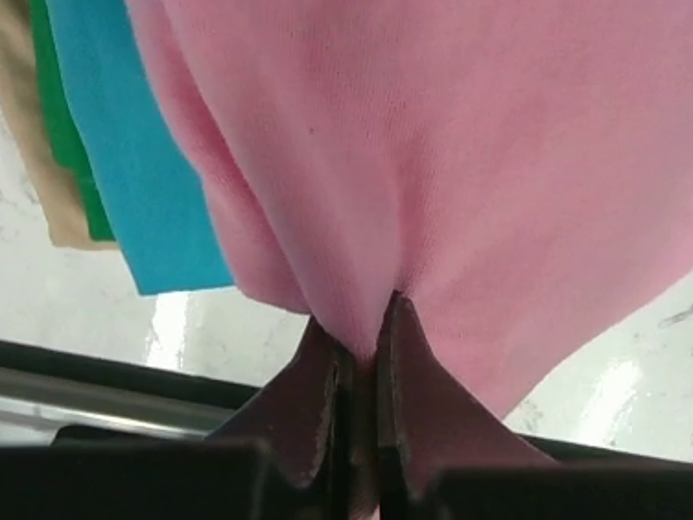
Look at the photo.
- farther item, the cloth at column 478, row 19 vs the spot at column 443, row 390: cloth at column 478, row 19
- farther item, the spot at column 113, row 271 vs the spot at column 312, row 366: spot at column 113, row 271
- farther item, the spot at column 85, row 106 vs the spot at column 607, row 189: spot at column 607, row 189
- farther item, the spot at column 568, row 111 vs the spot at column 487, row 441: spot at column 568, row 111
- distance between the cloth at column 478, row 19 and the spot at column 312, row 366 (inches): 5.2
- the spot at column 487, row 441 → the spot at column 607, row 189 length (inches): 6.8
